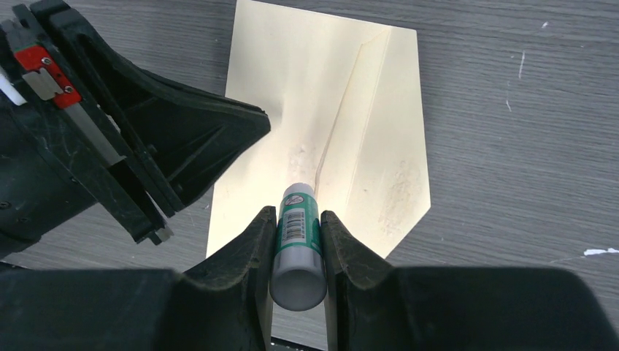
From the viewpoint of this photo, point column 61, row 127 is 10.6 cm away.
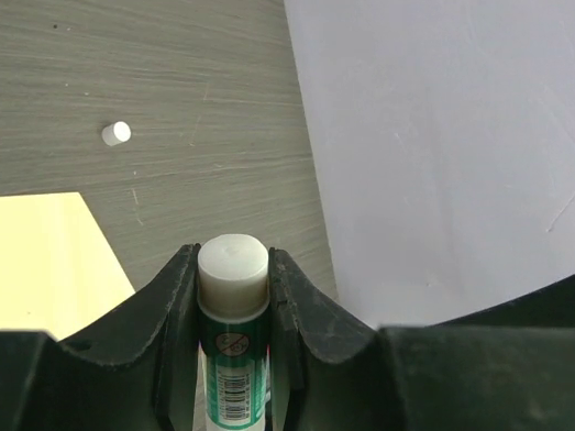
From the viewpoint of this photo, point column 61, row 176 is 40.7 cm away.
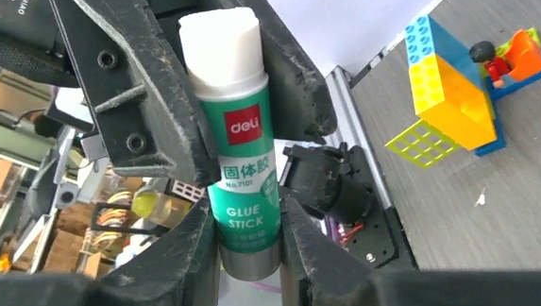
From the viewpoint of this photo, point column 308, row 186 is 49.5 cm away.
